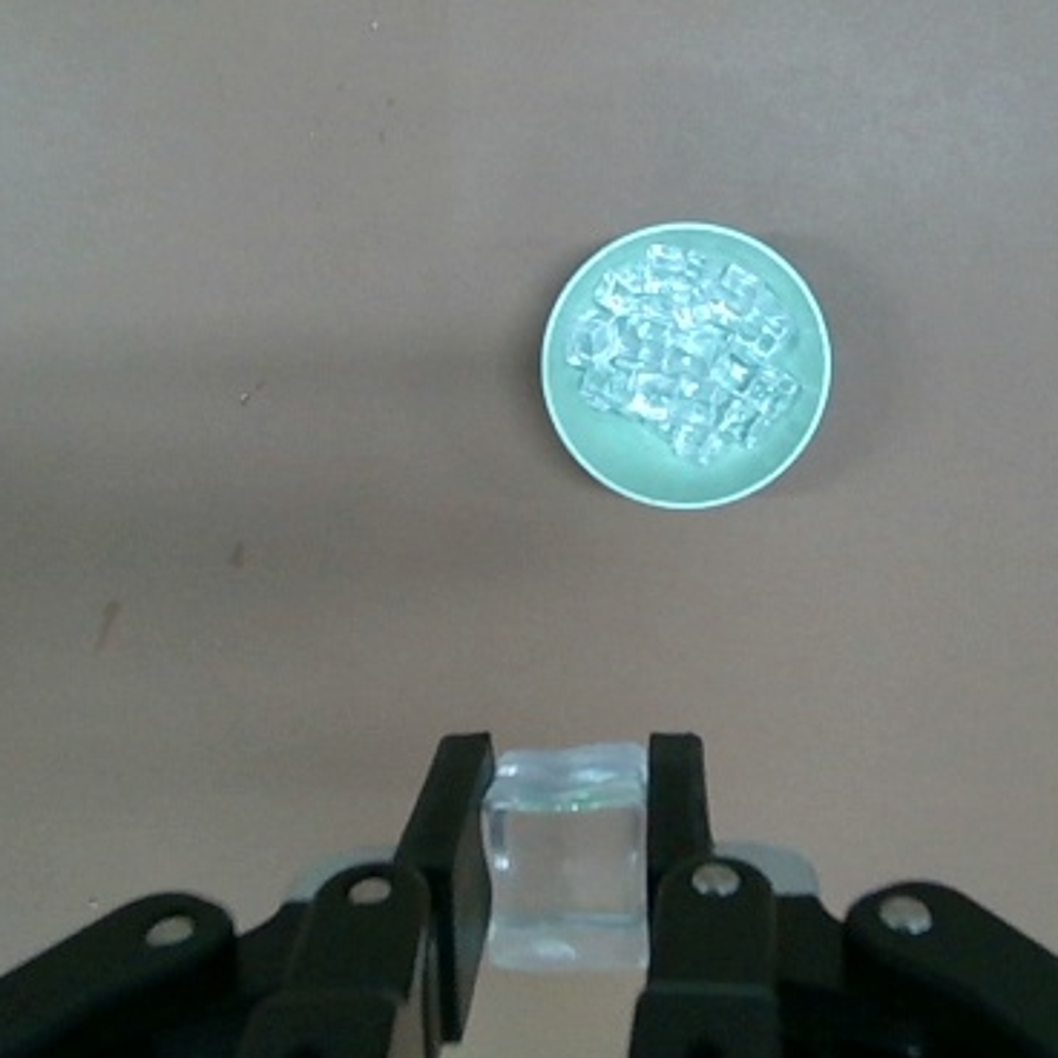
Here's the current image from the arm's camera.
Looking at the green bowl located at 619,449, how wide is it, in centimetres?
Approximately 13.6cm.
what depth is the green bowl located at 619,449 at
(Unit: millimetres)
Its depth is about 549mm.
